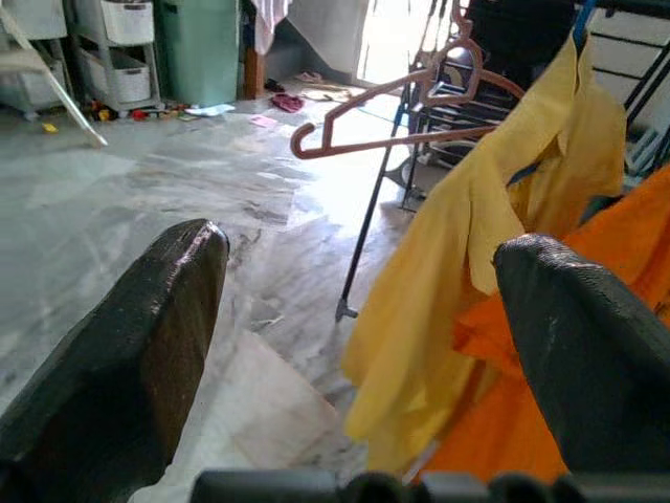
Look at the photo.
camera depth of the surface at (291, 355): 105.2 cm
shallower of the surface at (304, 454) and the surface at (471, 282): The surface at (471, 282)
sensor-to-surface at (479, 379) distance: 51.7 cm
the surface at (374, 299)/the surface at (325, 348) closer to camera: The surface at (374, 299)
the surface at (556, 194) depth: 46.5 cm
